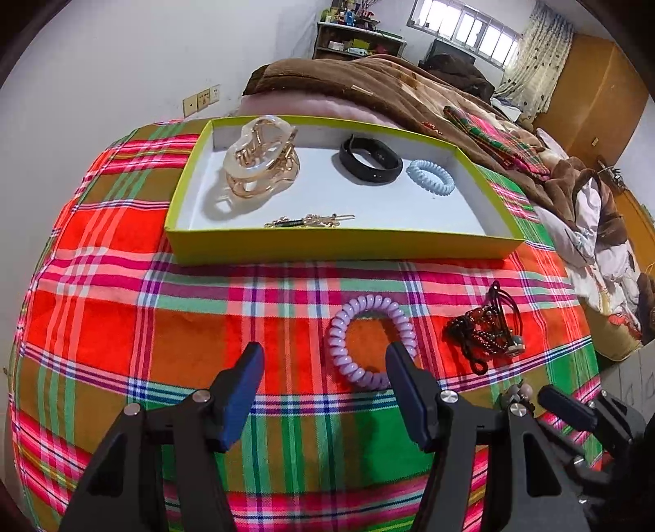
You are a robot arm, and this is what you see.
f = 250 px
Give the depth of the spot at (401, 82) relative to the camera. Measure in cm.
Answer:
53.9 centimeters
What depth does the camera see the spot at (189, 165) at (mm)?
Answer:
149 millimeters
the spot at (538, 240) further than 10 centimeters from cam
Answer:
Yes
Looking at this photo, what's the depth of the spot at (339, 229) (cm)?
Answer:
13.3 centimeters
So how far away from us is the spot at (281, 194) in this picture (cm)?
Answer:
18.5 centimeters
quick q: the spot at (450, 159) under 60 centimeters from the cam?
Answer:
Yes
